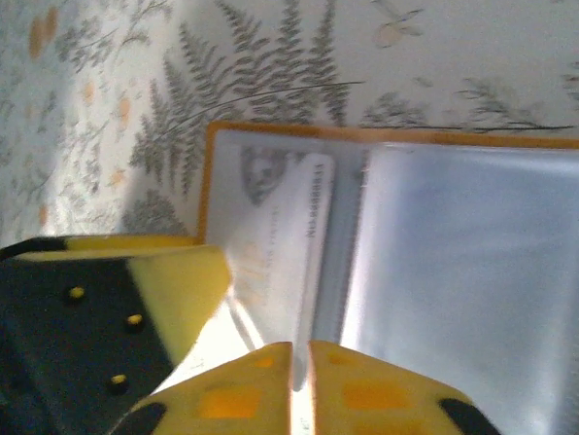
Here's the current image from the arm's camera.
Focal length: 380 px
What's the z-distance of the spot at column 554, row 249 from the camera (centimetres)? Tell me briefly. The depth is 9.0 centimeters.
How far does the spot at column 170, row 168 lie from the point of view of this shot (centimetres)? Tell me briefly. The spot at column 170, row 168 sits about 20.7 centimeters away.
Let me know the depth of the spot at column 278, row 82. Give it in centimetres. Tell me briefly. 15.4 centimeters, roughly.
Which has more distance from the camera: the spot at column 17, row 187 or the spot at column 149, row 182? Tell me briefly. The spot at column 17, row 187.
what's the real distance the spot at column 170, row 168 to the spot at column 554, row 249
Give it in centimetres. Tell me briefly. 17.7 centimeters or so.
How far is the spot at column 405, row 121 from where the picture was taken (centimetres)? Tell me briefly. Approximately 11.9 centimeters.
